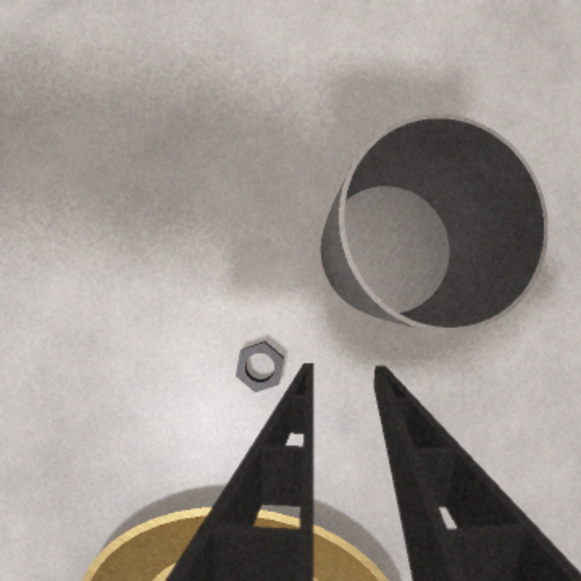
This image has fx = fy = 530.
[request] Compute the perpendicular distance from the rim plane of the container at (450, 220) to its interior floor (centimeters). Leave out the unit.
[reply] 8.9
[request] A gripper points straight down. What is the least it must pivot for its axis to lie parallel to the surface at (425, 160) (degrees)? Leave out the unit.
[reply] 1
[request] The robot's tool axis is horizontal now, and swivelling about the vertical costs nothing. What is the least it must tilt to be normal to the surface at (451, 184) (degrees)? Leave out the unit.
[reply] 1
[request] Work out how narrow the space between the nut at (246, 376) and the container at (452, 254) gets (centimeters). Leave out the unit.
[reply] 3.6
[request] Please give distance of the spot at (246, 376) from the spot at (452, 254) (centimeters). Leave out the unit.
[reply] 10.7
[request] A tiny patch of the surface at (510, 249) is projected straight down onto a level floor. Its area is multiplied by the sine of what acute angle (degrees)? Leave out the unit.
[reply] 0
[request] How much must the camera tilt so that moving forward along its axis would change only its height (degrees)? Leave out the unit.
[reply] 1
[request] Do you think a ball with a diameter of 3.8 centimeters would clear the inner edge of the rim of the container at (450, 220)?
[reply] yes
